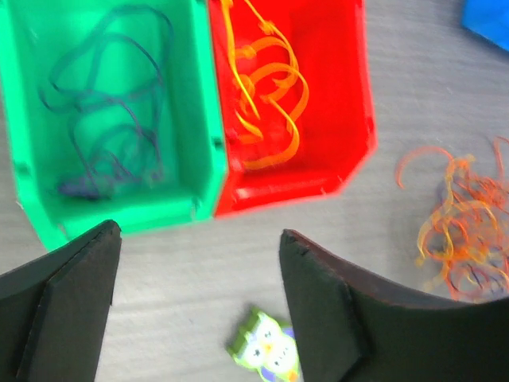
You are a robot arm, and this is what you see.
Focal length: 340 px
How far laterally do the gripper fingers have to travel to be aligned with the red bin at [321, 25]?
Should be 9.6 cm to the right.
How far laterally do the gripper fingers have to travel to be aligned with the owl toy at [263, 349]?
Should be 5.5 cm to the right.
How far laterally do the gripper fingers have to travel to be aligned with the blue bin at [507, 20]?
Should be 29.4 cm to the right.
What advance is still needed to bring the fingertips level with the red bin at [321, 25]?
About 19.5 cm, forward only.
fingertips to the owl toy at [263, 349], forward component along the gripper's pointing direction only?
Roughly 0.6 cm.
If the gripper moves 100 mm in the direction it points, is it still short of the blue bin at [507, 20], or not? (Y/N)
Y
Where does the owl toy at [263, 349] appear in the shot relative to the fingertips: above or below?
The owl toy at [263, 349] appears below the fingertips in the shot.
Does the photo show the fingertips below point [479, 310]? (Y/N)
N.
